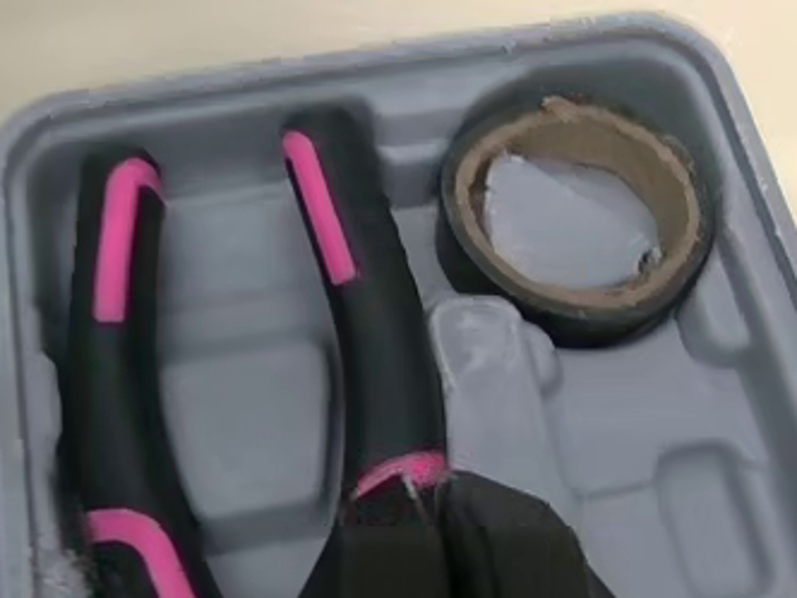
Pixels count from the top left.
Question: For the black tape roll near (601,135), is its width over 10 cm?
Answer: No.

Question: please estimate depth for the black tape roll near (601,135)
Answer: 15.6 cm.

